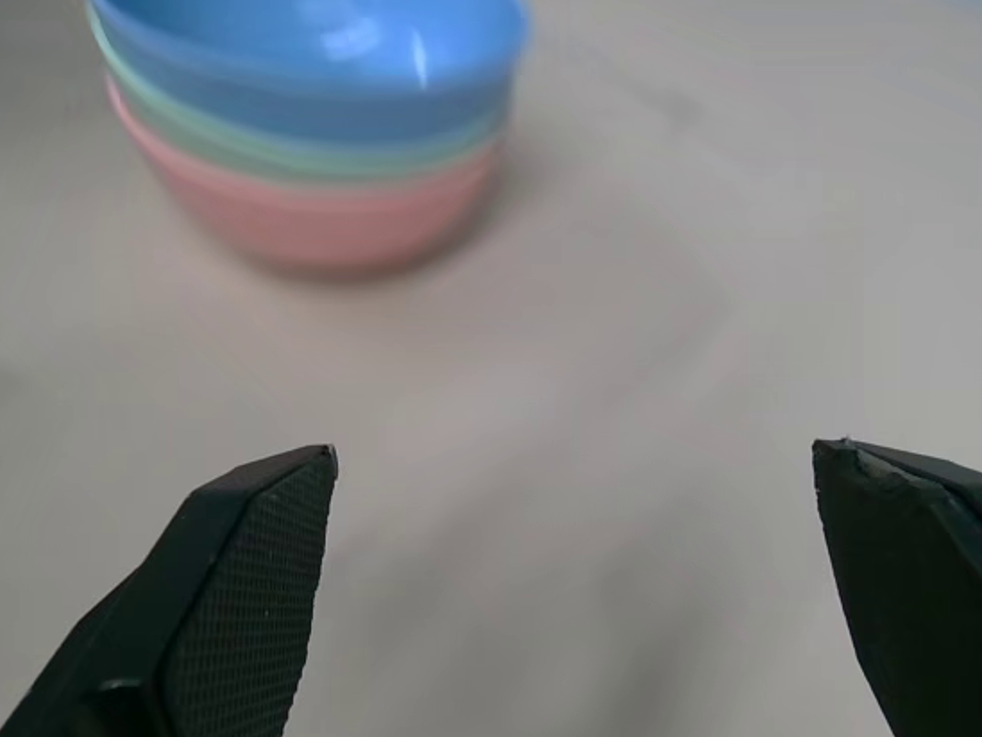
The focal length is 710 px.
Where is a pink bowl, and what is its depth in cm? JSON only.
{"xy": [371, 228], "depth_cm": 22.4}
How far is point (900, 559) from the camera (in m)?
0.077
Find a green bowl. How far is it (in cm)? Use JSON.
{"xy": [263, 156], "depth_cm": 19.8}
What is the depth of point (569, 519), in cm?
19.9
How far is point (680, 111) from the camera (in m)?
0.338
